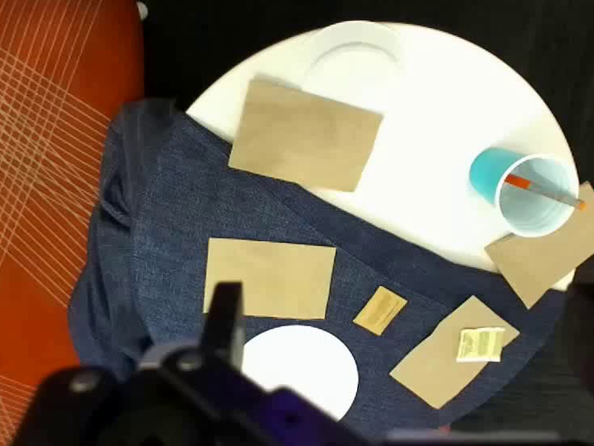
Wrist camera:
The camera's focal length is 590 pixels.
Find the distance between the pen at (545, 192) and the camera. Answer: 671 millimetres.
what is distance of the surface at (81, 205) to the camera Answer: 985 millimetres.
depth from camera for the surface at (461, 423) Answer: 1824 millimetres.
